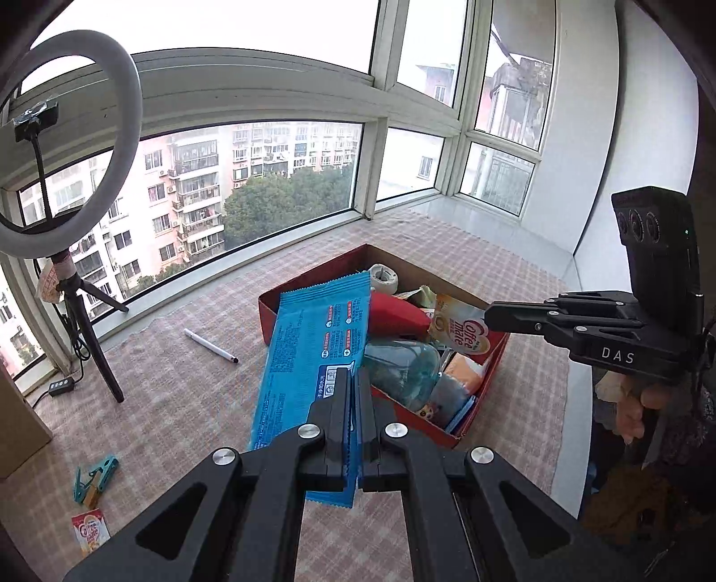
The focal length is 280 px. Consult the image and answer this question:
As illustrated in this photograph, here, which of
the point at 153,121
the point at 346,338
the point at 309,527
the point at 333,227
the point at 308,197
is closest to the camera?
the point at 346,338

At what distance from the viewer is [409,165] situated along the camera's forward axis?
101.4 centimetres

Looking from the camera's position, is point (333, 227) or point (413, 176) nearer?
point (333, 227)

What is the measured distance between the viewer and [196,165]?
0.403 meters

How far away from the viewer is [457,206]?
3.908 feet

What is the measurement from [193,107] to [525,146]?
1381mm

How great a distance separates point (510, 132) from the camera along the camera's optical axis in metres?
1.008

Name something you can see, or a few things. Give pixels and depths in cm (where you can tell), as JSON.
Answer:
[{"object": "long blue packet", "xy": [316, 358], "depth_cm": 14.2}, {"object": "white pen", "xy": [210, 345], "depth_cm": 37.6}, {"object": "ring light", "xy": [67, 148]}, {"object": "red cardboard box", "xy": [470, 417], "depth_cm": 24.9}, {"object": "pale blue bottle", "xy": [403, 363], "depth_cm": 27.6}, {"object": "tabletop", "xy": [188, 403], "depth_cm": 30.1}]

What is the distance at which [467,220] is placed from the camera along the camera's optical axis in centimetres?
104.3

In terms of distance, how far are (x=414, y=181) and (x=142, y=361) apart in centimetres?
117.7

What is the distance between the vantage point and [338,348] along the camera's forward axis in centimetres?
14.0

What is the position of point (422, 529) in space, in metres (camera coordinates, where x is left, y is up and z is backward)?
(-0.014, -0.047, -0.042)

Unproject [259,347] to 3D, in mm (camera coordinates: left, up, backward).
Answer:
(144, -66, -399)

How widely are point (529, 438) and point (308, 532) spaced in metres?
0.325

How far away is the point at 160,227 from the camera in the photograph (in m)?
0.405

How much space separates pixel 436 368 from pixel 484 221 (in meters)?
1.035

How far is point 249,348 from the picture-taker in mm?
395

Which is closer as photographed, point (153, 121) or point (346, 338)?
point (346, 338)
